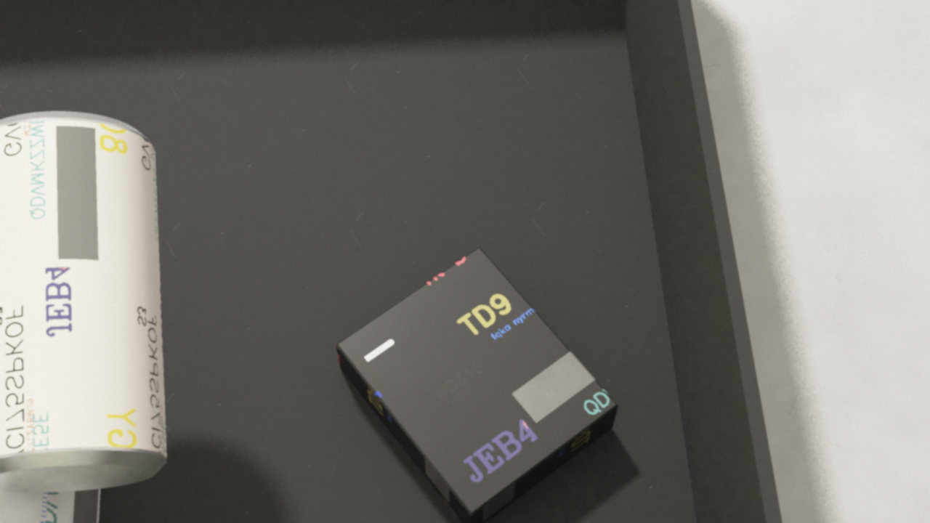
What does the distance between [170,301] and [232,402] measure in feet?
0.185

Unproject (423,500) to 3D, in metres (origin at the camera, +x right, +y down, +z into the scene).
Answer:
(-0.017, 0.098, 0.573)

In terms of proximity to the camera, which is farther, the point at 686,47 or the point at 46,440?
the point at 686,47

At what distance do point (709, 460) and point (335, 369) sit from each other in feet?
0.543

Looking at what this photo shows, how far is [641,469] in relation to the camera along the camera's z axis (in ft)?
1.901

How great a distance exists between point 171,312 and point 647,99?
0.232 m

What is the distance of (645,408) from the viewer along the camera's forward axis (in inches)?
23.31

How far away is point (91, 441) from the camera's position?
1.465 feet

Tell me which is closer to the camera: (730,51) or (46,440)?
(46,440)

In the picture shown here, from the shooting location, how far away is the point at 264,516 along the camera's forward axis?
570 millimetres

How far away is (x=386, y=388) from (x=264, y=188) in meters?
0.128

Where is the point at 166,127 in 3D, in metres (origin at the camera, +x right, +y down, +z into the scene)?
(-0.140, -0.063, 0.657)

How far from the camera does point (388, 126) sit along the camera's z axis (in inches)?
25.87

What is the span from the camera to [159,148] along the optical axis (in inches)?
25.64

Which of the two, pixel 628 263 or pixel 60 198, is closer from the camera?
pixel 60 198

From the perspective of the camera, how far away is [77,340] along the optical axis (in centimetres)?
45.4

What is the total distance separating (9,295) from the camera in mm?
457
